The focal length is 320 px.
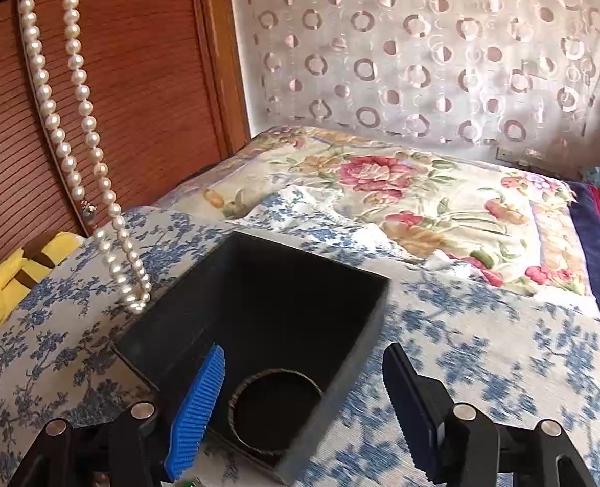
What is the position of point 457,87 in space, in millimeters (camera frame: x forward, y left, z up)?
(1517, -911, 939)

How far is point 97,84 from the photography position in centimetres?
71.7

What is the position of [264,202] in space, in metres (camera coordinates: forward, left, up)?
(0.829, 0.094, 0.109)

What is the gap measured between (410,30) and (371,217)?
4.560ft

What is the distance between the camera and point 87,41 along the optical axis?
0.625 m

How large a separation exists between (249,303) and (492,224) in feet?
2.601

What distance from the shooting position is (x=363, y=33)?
1569 mm

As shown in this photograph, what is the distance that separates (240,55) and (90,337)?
7.457 ft

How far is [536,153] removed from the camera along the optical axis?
1.456 metres

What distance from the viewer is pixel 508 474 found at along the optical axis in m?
0.118

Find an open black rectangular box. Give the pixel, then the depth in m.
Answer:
(183, 320), 0.209 m

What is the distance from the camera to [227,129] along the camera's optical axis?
4.310 feet

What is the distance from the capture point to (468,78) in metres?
1.452

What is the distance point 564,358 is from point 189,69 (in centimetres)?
131.7

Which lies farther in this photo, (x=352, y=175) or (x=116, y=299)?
(x=352, y=175)

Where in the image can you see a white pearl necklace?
(83, 92)

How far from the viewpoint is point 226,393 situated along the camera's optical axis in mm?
190

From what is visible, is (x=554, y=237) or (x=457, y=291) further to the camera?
(x=554, y=237)

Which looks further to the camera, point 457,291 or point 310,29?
point 310,29
